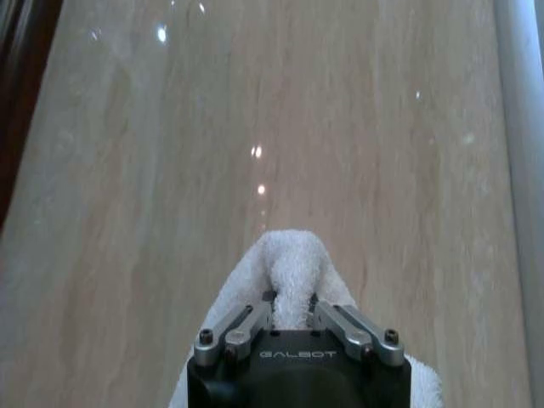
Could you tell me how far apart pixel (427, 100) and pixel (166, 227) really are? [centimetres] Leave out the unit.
28.4
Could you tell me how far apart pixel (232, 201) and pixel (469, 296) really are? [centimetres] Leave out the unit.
23.1
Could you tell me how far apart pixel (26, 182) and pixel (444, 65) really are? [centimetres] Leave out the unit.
44.5
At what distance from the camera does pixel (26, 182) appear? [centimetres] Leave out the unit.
27.6
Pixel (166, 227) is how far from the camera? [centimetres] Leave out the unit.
26.6
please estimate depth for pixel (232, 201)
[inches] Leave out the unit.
10.6
